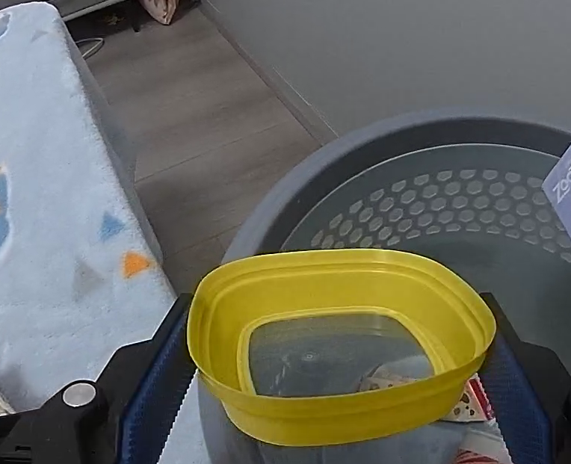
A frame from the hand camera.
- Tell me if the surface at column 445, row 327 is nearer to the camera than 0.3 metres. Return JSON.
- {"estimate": true}
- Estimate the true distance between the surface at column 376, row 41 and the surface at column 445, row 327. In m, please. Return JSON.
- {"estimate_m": 0.558}
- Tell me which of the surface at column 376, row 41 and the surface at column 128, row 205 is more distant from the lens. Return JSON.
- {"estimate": "surface at column 376, row 41"}
